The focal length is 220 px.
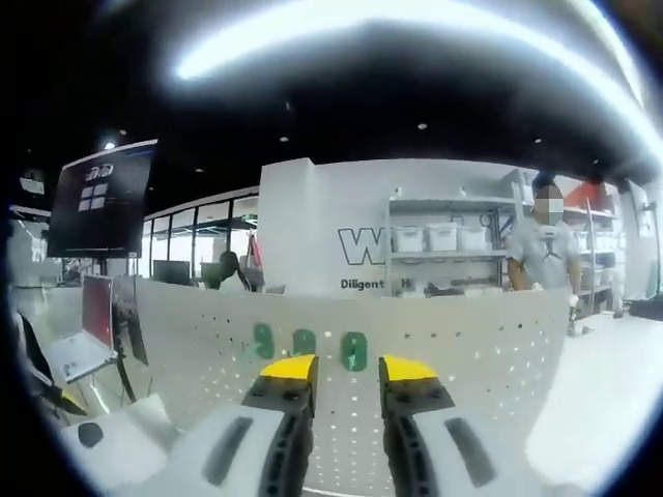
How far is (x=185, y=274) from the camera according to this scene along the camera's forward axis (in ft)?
7.678

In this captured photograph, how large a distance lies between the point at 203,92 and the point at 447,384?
2.575m

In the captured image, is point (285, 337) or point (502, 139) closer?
point (285, 337)

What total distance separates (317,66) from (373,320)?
2062mm

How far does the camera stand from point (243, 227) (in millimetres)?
3686

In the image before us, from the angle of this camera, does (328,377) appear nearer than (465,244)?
Yes

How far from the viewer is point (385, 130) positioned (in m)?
2.243

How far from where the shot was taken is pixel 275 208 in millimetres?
2758

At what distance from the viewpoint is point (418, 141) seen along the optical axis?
2364 mm

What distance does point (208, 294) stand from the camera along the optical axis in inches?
9.44

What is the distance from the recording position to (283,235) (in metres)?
2.715

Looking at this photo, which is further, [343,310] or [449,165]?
[449,165]

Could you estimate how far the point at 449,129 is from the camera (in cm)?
207.2

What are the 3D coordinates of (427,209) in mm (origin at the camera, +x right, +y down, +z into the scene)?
(945, -514, 2358)

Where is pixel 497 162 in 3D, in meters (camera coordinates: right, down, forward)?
(2.238, -1.355, 2.425)

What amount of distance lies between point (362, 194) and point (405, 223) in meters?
0.686

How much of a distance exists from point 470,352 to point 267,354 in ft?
0.724

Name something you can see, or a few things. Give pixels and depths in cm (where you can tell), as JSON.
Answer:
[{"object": "laptop", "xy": [88, 331]}, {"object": "plate", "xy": [466, 352], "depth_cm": 18.2}]
